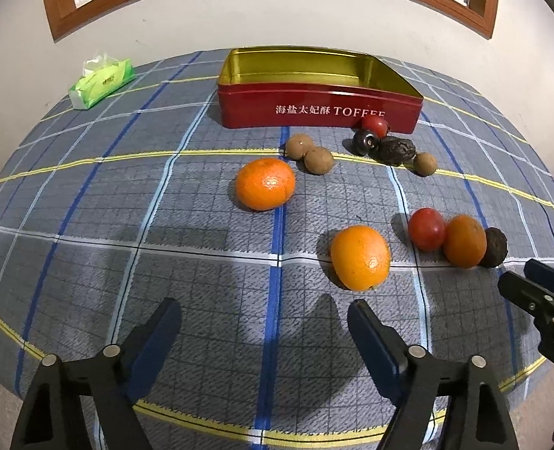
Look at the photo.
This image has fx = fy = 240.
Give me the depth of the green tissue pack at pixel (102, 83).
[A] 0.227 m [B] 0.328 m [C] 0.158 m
[B]

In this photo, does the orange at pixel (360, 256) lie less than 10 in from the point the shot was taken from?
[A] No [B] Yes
[B]

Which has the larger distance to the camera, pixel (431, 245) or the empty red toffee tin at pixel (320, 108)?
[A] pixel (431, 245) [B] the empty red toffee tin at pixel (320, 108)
[B]

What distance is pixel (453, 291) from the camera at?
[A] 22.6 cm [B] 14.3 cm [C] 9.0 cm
[B]

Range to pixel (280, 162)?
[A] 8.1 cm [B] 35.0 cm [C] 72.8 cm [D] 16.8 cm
[D]

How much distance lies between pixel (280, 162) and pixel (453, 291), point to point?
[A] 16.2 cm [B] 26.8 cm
[A]

